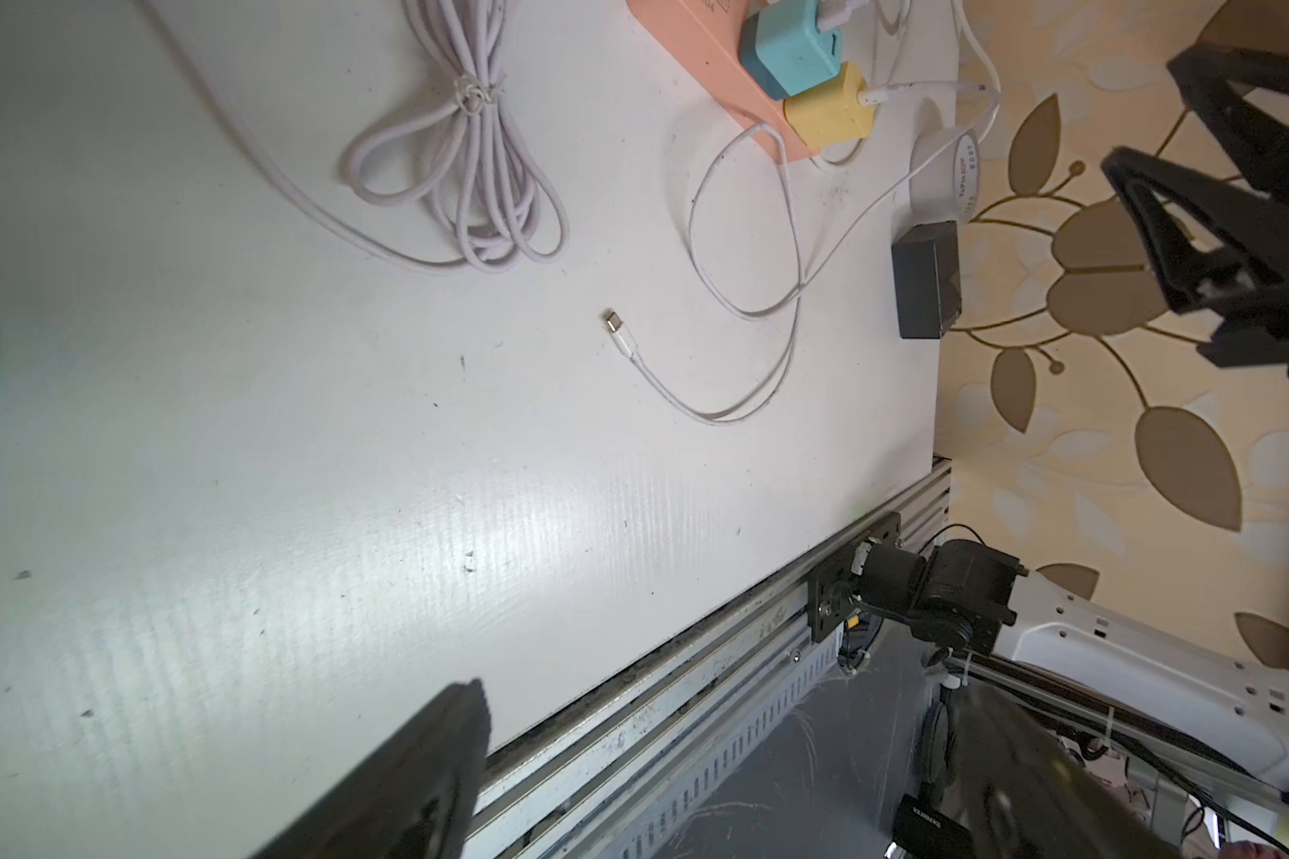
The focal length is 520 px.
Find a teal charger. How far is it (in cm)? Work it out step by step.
Location: (788, 55)
Endpoints: (745, 69), (821, 31)
Size in the image = sqrt((821 - 745)^2 + (69 - 31)^2) = 85 px
Real size ≈ 4.5 cm
Distance = focal length * real size / size in the image = 520 * 4.5 / 85 = 27.5 cm
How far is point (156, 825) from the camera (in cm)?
17.0
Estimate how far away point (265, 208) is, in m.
0.17
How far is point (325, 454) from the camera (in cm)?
19.3
